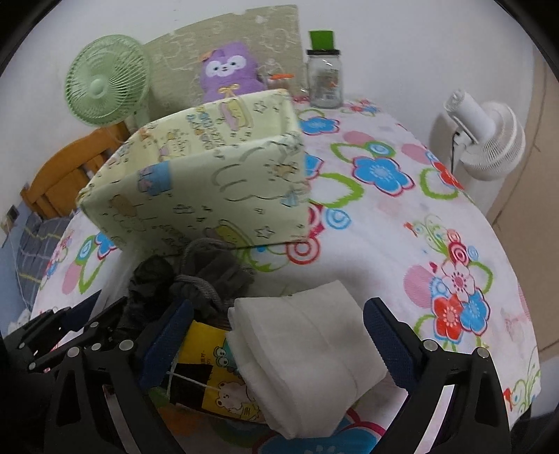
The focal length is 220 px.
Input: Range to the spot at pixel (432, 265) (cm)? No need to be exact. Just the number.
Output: 15
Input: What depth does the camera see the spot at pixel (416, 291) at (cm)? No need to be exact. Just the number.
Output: 14
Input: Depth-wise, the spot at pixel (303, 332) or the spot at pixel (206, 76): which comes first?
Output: spot at pixel (303, 332)
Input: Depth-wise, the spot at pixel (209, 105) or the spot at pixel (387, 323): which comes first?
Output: spot at pixel (387, 323)
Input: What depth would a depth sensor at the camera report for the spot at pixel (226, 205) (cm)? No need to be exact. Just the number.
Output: 14
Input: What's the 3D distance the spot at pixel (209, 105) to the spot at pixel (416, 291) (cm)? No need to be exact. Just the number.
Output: 29
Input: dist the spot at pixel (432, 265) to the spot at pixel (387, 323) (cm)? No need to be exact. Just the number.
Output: 11
